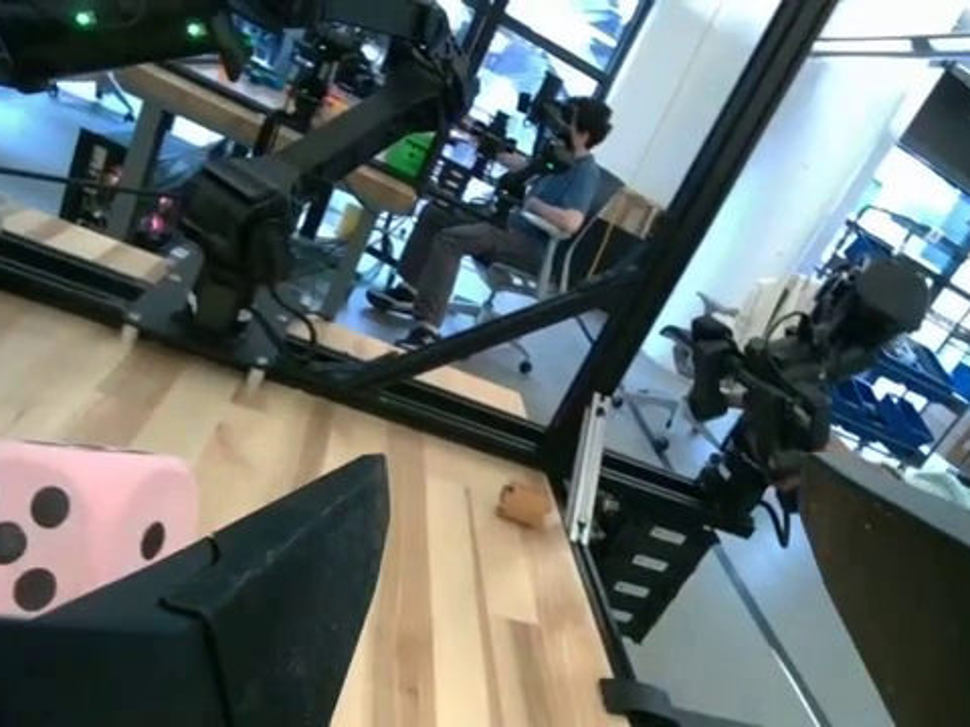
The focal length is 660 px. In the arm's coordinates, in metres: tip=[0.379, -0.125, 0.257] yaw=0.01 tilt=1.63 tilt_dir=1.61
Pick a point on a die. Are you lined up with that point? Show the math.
Die: at (53, 515)
Spot straight below the gripper: below the picture
Gap right in the picture ≈ -0.154 m
Gap up in the picture ≈ 0.142 m
Picture right, in the arm's axes = (cos(yaw), sin(yaw)) = (cos(0.01), sin(0.01)) = (1.000, 0.010)
Picture up, in the arm's axes = (-sin(yaw), cos(yaw)) = (-0.010, 1.000)
Move = gap right × picture right + gap up × picture up = -0.154 × (1.000, 0.010) + 0.142 × (-0.010, 1.000) = (-0.155, 0.140) m
New position = tip + move = (0.379, -0.125) + (-0.155, 0.140) = (0.224, 0.015) m
Length of the move = √((-0.155)² + 0.140²) = 0.209 m
Lined up (within 0.02 m)? 0.209 ≥ 0.02, so no
